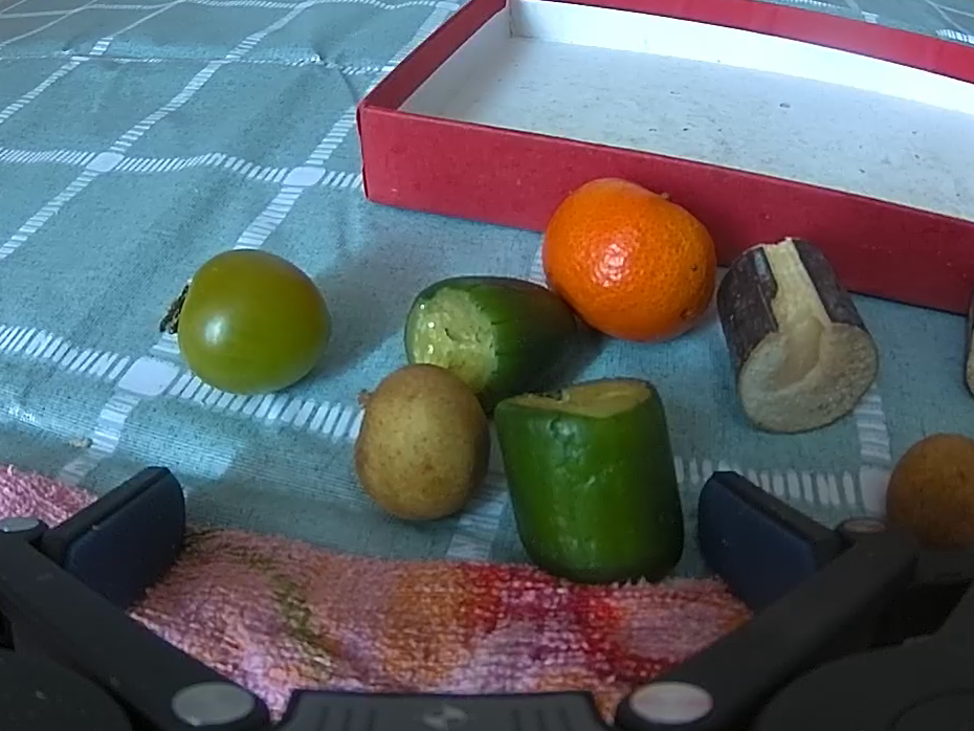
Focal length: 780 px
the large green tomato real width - 0.035 m
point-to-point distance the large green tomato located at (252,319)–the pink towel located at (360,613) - 0.074 m
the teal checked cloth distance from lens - 0.280 m
